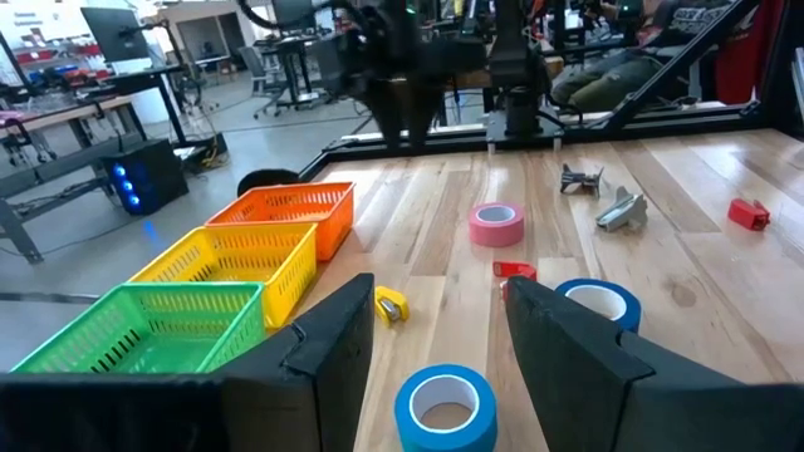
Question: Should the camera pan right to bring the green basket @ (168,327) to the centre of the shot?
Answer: no

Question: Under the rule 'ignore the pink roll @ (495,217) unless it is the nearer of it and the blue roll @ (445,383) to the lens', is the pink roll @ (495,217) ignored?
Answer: yes

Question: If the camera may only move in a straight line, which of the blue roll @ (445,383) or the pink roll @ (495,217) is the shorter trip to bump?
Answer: the blue roll

